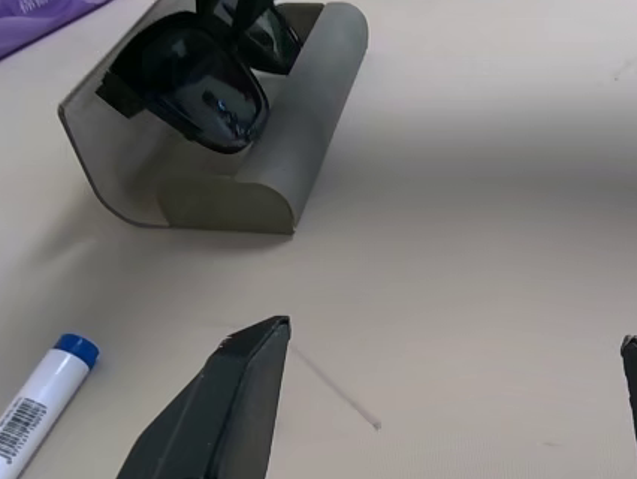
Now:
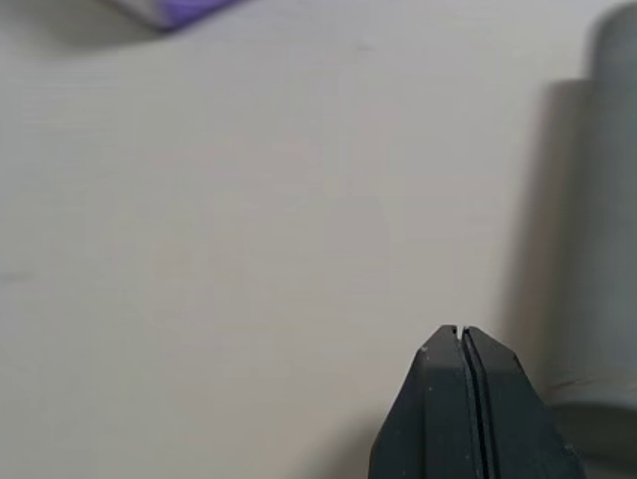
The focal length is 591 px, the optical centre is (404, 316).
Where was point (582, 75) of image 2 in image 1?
hidden
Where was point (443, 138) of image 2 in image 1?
hidden
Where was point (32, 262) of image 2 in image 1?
out of view
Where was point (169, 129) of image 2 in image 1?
out of view
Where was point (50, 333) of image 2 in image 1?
out of view
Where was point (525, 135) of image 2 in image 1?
hidden
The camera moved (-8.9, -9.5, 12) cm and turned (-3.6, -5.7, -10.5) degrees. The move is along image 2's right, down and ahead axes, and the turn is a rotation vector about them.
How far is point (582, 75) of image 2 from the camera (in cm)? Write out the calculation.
In image 1: hidden, so can't triangulate
Estimated depth ~ 22.1 cm
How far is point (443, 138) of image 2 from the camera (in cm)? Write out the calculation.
In image 1: hidden, so can't triangulate
Estimated depth ~ 20.2 cm
